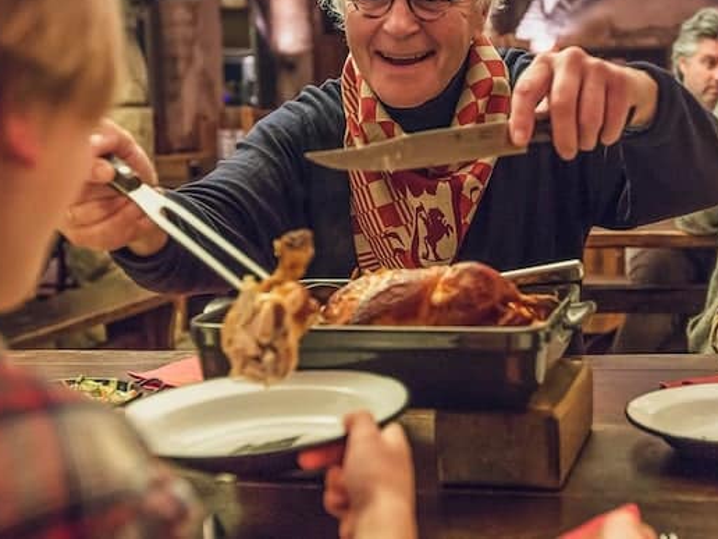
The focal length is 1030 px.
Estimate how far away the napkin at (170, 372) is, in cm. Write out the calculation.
Opposite edges: (136, 382), (201, 365)
Actual size: about 10.6 cm
Apparent size = sqrt((201 - 136)^2 + (382 - 365)^2) = 67 px
Distance = focal length * actual size / apparent size = 1030 * 10.6 / 67 = 163.0 cm
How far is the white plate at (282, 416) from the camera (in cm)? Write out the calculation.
Opposite edges: (128, 420), (409, 400)
Actual size: about 30.7 cm
Apparent size = sqrt((409 - 128)^2 + (420 - 400)^2) = 282 px
Distance = focal length * actual size / apparent size = 1030 * 30.7 / 282 = 112.1 cm
